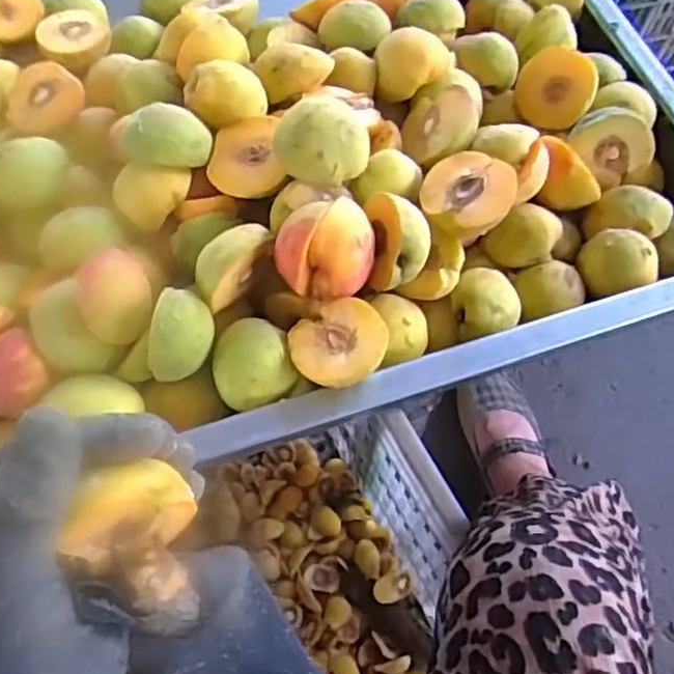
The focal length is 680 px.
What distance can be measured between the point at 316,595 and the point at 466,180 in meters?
0.509

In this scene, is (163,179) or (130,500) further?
(163,179)

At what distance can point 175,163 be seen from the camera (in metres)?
0.463

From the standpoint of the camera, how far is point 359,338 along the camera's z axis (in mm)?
411

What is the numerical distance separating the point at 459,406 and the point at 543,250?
463 mm

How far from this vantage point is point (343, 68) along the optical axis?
52.7 cm

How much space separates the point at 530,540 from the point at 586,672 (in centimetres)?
7.4

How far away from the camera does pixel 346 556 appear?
791mm

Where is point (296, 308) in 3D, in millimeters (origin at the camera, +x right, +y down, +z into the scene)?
(-27, -19, 447)

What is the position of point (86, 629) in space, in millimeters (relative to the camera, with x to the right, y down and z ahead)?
(-94, 110, 256)

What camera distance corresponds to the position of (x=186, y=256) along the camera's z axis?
18.44 inches

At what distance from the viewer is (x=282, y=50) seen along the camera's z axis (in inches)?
20.08

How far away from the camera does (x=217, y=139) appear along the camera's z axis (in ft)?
1.575

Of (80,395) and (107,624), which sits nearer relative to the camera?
(107,624)

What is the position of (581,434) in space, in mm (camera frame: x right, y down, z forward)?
(324, 130, 909)

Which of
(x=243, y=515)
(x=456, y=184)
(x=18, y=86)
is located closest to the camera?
(x=456, y=184)

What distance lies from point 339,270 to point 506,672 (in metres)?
0.247

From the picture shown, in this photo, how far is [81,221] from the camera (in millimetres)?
451

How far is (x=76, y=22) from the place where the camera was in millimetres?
583

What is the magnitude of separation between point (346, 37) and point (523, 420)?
20.25 inches

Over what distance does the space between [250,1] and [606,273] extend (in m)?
0.384

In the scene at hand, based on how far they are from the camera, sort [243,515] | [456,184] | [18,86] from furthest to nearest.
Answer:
[243,515], [18,86], [456,184]
